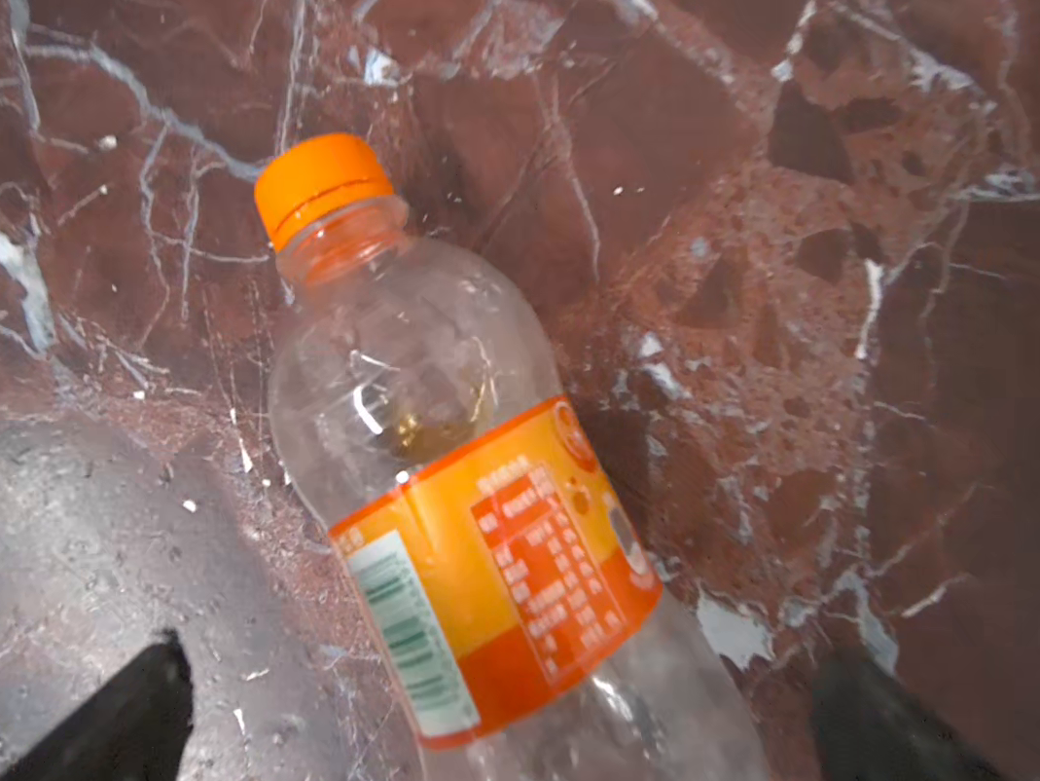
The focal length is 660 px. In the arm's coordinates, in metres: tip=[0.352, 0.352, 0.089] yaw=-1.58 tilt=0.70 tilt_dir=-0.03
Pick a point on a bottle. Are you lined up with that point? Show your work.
Bottle: pixel (591, 752)
Going straight down, the gripper lands at: (482, 644)
Offset right in the image ≈ 0.018 m
Offset up in the image ≈ -0.016 m
Image right, in the arm's axes = (cos(yaw), sin(yaw)) = (cos(-1.58), sin(-1.58)) = (-0.009, -1.000)
Image up, in the arm's axes = (-sin(yaw), cos(yaw)) = (1.000, -0.009)
Move = offset right * image right + offset up * image up = 0.018 * (-0.009, -1.000) + (-0.016) * (1.000, -0.009) = (-0.016, -0.018) m
Goal = tip + move = (0.352, 0.352) + (-0.016, -0.018) = (0.336, 0.334) m
Length of the move = sqrt((-0.016)^2 + (-0.018)^2) = 0.024 m
Lined up (within 0.02 m)? 0.024 >= 0.02, so no
